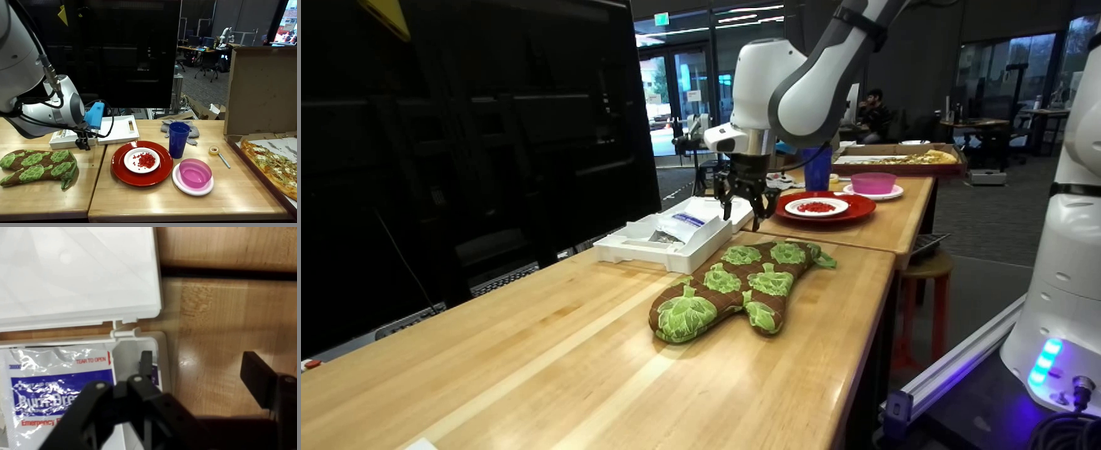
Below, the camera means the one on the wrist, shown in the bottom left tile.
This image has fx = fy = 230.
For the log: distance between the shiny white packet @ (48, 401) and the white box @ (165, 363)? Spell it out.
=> eleven centimetres
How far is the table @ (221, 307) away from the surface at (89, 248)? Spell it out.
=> thirteen centimetres
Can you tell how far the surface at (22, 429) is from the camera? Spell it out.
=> twenty-two centimetres
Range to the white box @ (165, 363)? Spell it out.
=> twenty-one centimetres
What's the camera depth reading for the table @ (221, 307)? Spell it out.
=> nineteen centimetres
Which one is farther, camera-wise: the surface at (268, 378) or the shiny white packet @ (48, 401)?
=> the shiny white packet @ (48, 401)
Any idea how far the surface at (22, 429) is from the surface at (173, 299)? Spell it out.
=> eighteen centimetres
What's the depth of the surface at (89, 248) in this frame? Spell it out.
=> twenty-one centimetres
